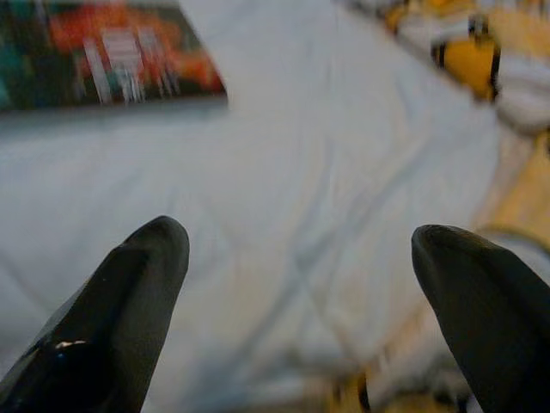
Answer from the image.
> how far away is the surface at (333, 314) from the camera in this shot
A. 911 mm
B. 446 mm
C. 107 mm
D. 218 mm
D
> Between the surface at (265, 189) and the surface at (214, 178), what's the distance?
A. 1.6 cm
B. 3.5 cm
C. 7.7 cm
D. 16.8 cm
B
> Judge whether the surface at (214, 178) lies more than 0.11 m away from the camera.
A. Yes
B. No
A
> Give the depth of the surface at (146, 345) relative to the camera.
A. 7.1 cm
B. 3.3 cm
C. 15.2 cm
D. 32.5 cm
A
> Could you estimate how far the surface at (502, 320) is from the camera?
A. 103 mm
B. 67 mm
B
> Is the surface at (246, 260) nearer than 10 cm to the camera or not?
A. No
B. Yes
A
